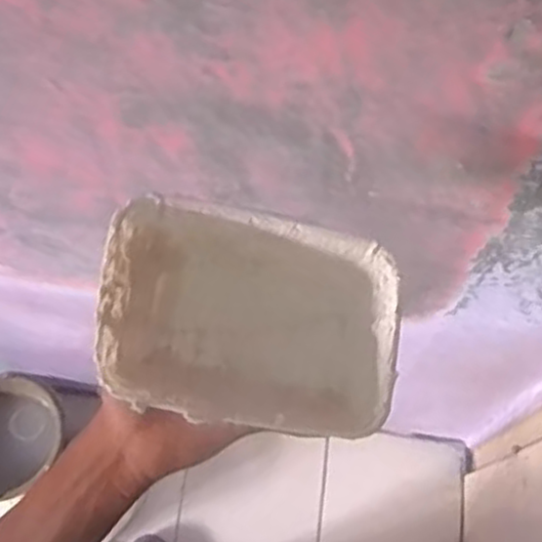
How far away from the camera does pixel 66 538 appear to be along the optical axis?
473 millimetres

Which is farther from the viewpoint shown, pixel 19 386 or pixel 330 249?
pixel 19 386

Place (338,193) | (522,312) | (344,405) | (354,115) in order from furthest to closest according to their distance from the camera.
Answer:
(522,312), (338,193), (354,115), (344,405)

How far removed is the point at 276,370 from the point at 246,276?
64 millimetres

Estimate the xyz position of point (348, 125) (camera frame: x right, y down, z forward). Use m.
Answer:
(0.055, -0.104, 0.543)

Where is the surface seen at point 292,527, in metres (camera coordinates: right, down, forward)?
(0.047, 0.562, 1.649)

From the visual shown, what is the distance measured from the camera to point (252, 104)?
541mm

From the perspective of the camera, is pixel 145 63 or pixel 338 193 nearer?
pixel 145 63

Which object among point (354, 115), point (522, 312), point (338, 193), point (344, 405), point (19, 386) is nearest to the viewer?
point (344, 405)

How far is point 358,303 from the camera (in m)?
0.487

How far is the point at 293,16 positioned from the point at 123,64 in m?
0.133

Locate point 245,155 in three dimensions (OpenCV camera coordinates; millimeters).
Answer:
(-20, -91, 603)

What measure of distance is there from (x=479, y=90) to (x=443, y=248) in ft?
0.809

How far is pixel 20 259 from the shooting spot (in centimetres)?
91.5

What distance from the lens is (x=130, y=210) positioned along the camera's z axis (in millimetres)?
442

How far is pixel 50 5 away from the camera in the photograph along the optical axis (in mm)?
466

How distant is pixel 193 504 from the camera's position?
167.0 cm

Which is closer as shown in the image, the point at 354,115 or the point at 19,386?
the point at 354,115

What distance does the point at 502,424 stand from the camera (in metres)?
1.376

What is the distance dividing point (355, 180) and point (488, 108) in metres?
0.143

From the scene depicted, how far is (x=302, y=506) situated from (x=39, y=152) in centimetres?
121.7

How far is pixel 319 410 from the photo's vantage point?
0.465m

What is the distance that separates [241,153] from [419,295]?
12.56 inches
